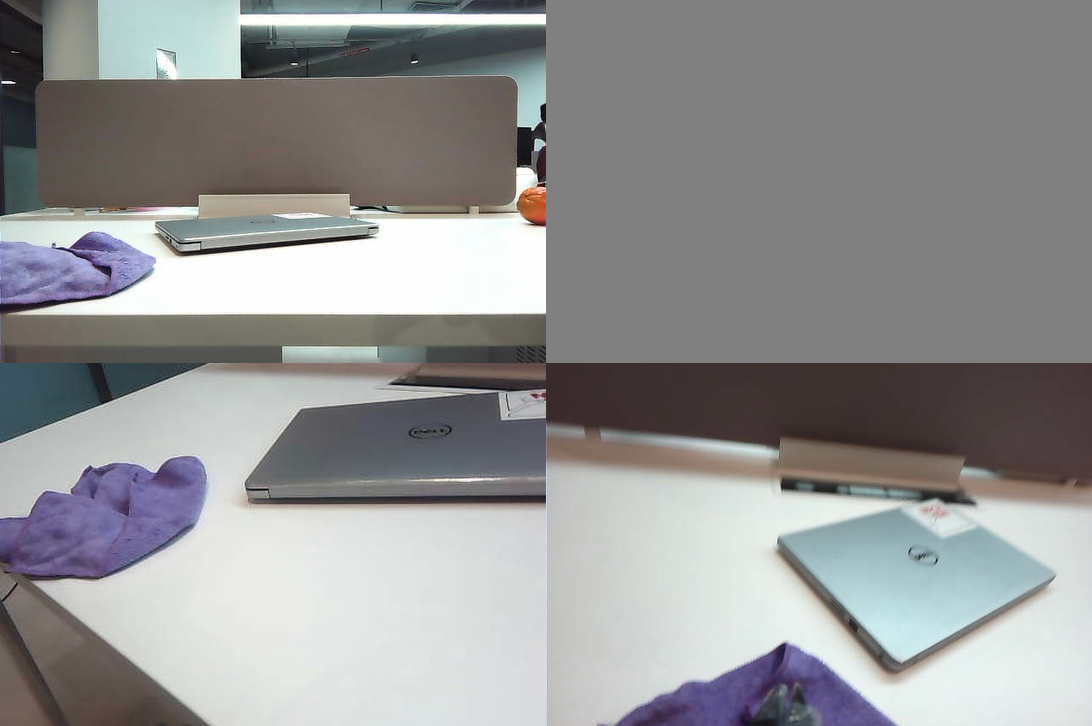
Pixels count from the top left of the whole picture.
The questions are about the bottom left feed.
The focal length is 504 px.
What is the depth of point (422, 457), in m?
0.460
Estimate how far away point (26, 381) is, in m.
2.790
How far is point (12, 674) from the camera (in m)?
1.504
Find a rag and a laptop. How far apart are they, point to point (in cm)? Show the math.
Rag: at (101, 519), depth ≈ 48.2 cm
Laptop: at (417, 446), depth ≈ 48.3 cm
Gap in the image plane ≈ 30.8 cm
Depth gap = 48.3 - 48.2 = 0.1 cm
Total distance = √(gap in the image plane² + depth gap²) = √(30.8² + 0.1²) = 30.8 cm
